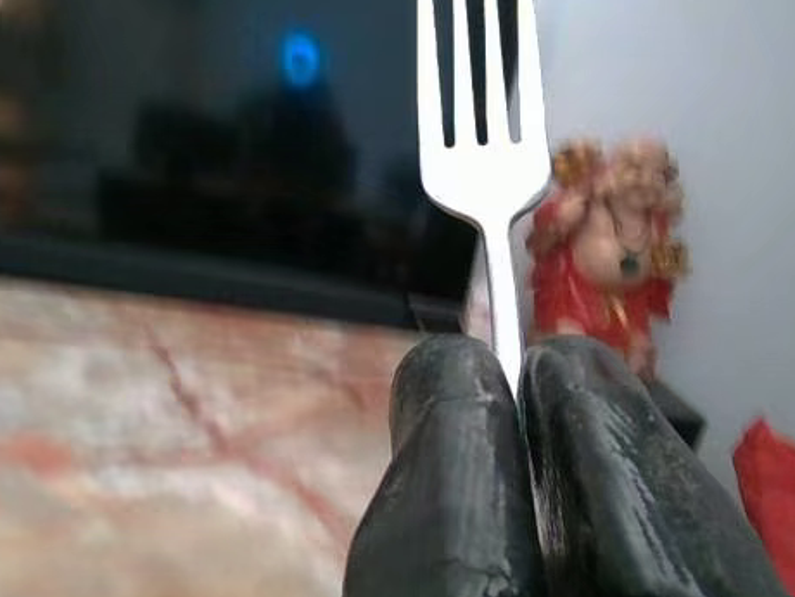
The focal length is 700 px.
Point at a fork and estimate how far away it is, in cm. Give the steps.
Pixel: (489, 182)
Edges: (423, 180), (548, 173)
Apparent span = √((548 − 423)² + (180 − 173)²) = 125 px
Physical span ≈ 2.2 cm
Depth = focal length × physical span ÷ apparent span = 700 × 2.2 ÷ 125 = 12.3 cm
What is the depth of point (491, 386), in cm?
8.3
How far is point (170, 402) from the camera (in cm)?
52.8
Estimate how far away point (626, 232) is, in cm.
129.4
